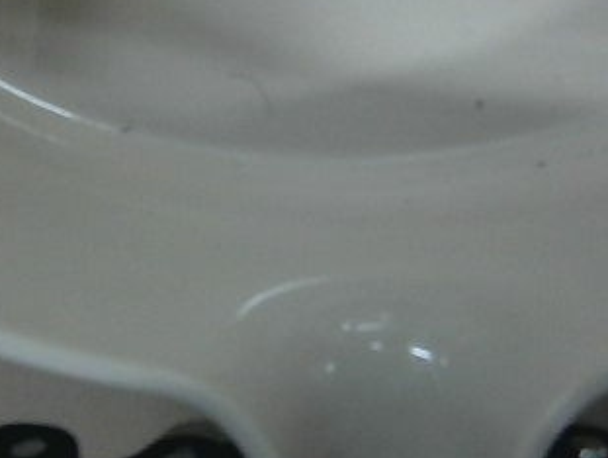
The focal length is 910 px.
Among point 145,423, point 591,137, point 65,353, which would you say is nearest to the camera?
point 65,353

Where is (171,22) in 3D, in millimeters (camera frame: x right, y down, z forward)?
(-21, -32, 141)

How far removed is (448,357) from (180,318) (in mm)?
37

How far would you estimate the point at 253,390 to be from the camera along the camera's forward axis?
4.67 inches

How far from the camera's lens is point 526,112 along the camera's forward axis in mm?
143

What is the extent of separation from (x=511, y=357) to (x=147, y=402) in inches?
3.01

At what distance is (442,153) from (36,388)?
0.291 ft

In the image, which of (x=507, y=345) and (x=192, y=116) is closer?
(x=507, y=345)

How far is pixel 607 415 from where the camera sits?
0.167 meters

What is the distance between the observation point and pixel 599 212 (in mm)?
136

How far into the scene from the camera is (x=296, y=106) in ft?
0.471

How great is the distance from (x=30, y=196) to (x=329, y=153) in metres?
0.047

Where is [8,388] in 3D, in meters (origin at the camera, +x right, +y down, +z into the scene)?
(-0.056, 0.030, 0.173)

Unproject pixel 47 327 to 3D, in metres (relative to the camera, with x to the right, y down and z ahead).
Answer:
(-0.034, 0.013, 0.121)

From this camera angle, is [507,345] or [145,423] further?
[145,423]

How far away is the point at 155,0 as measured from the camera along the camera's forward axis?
141mm

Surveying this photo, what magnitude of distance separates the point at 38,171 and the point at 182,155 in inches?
0.88

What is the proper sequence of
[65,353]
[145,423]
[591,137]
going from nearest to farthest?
[65,353] < [591,137] < [145,423]

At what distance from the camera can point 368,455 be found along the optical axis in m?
0.115

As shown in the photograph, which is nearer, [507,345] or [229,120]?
[507,345]

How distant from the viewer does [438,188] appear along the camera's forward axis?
142mm

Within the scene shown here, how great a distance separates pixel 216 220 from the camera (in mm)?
140

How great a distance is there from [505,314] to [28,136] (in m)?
0.078
